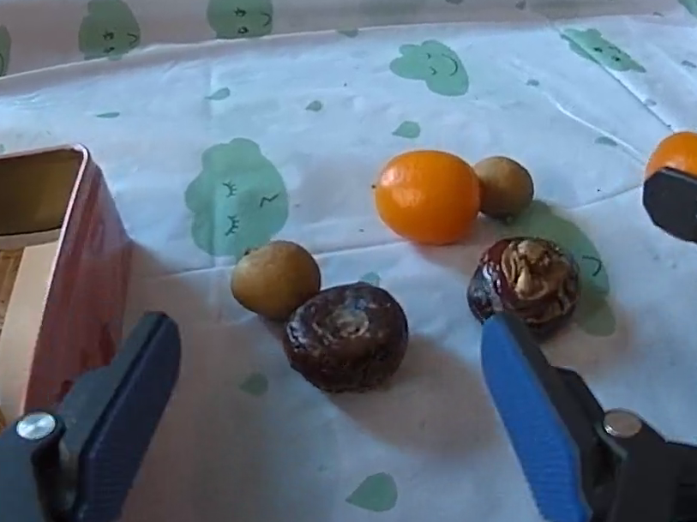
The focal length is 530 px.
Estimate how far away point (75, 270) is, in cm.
14.2
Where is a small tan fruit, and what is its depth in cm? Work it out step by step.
Location: (274, 277)
Edge pixels: (243, 305), (307, 251)
Apparent size = sqrt((307 - 243)^2 + (305 - 251)^2) = 84 px
Actual size: about 2.7 cm
Distance = focal length * actual size / apparent size = 530 * 2.7 / 84 = 17.0 cm
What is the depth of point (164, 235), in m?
0.205
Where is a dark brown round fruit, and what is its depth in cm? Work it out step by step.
Location: (345, 339)
Edge pixels: (285, 337), (407, 337)
Apparent size = 407 - 285 = 122 px
Actual size: about 3.5 cm
Distance = focal length * actual size / apparent size = 530 * 3.5 / 122 = 15.2 cm
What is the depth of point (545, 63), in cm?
29.9
